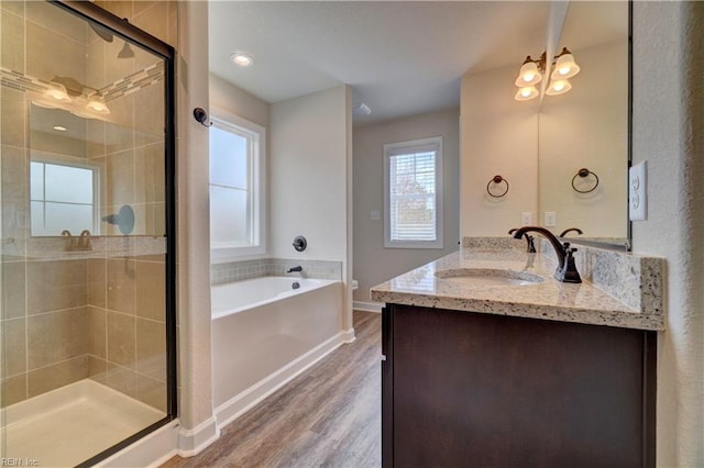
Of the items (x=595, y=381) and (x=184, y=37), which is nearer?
(x=595, y=381)

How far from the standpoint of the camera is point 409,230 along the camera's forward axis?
3.75 meters

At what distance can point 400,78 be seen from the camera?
2.69 meters

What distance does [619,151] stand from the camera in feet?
2.84

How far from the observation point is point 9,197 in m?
1.54

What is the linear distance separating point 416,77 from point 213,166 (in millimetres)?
2071

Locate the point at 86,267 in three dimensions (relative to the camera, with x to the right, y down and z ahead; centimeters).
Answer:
(-171, 22, 184)

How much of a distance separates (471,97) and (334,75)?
1.25m

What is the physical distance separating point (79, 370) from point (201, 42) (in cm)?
211

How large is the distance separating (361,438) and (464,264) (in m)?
1.04

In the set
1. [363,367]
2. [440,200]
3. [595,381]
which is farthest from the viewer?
[440,200]

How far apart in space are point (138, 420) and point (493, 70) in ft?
11.3

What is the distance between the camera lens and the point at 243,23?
6.34 feet

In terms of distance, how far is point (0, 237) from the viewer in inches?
59.2

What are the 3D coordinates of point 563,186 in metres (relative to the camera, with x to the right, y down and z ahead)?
(1.20, -0.27, 1.61)

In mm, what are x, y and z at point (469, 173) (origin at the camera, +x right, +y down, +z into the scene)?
(1048, -546, 2549)

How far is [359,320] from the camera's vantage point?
350cm

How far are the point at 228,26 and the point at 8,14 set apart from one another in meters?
1.11

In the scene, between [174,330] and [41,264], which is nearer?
[174,330]

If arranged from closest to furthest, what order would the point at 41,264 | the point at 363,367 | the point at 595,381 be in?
the point at 595,381 → the point at 41,264 → the point at 363,367

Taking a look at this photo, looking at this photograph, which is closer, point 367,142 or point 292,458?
point 292,458

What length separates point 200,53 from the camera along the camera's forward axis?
1476 mm

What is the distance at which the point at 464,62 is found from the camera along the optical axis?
7.81ft
